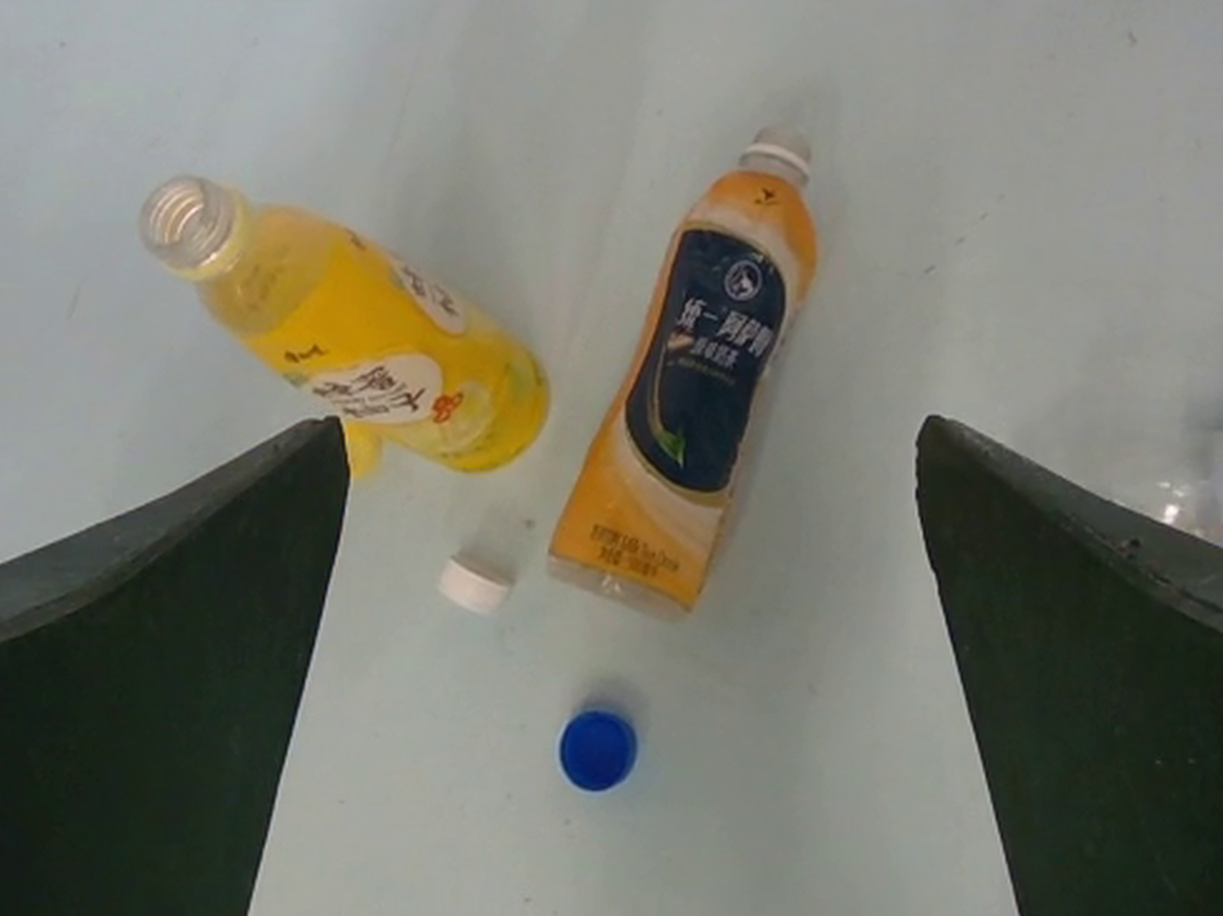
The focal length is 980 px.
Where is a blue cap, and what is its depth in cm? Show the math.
Pixel: (601, 737)
Edge pixels: (597, 709), (597, 789)
Apparent size = 789 - 709 = 80 px
True size ~ 3.1 cm
Distance = focal length * true size / apparent size = 980 * 3.1 / 80 = 38.0 cm
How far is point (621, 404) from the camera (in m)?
0.403
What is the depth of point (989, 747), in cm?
11.9
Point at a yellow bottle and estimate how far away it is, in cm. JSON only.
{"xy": [416, 371], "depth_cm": 36.4}
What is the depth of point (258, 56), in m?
0.614
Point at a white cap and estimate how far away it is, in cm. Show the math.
Pixel: (471, 584)
Edge pixels: (443, 570), (503, 600)
Apparent size = sqrt((503 - 443)**2 + (600 - 570)**2) = 67 px
True size ~ 2.9 cm
Distance = focal length * true size / apparent size = 980 * 2.9 / 67 = 42.4 cm
